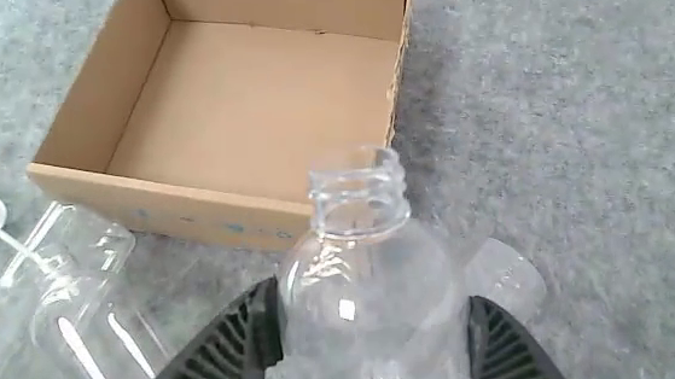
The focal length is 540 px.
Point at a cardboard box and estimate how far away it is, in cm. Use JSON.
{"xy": [236, 64], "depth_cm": 41.5}
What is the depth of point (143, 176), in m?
0.373
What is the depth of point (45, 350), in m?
0.304
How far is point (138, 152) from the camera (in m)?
0.383
